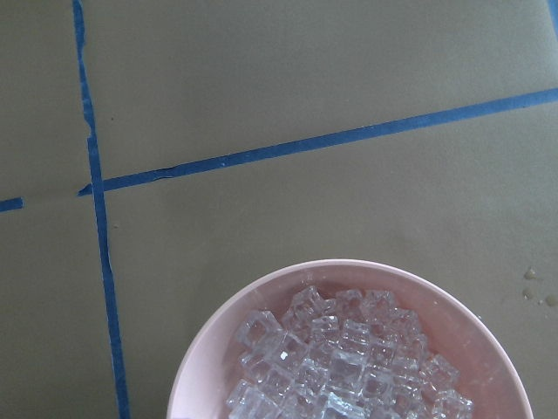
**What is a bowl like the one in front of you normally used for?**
It is normally used for holding or serving food or other small items.

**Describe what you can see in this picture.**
A pale pink bowl full of clear, ice-like cubes sits on a greyish-brown surface marked with lines of blue tape.

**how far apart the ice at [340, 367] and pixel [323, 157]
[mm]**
Roughly 163 millimetres in a straight line.

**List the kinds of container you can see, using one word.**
bowl

